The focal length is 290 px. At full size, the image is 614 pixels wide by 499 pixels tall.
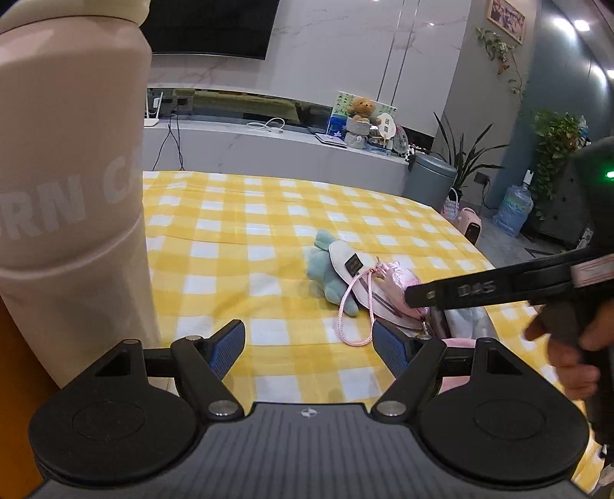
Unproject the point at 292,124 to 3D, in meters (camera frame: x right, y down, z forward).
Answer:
(-0.083, -0.746, 1.498)

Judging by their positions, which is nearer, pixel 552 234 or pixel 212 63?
pixel 212 63

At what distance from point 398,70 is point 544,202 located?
5.684ft

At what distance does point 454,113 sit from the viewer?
1564mm

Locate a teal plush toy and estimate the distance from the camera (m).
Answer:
[326,270], 0.254 m

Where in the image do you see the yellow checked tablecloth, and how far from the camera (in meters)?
(238, 230), 0.336 meters

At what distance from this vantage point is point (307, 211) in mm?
416

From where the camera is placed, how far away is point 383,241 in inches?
15.57

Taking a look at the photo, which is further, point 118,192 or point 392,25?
point 392,25

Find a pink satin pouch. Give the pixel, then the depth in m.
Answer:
(395,282), 0.247 m

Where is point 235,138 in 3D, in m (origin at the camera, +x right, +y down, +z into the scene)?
(-0.336, -0.551, 1.236)

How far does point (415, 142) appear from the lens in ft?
5.46

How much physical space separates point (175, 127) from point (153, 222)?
109.4cm

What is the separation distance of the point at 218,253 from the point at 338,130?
1.44 meters

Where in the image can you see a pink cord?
[354,318]

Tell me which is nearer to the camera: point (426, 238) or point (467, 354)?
point (467, 354)

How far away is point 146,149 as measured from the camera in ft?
3.78

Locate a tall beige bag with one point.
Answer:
[69,184]

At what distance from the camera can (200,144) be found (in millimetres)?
1213

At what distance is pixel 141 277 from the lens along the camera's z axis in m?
0.11

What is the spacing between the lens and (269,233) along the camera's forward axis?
0.34 meters

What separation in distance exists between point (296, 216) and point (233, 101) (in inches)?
50.96
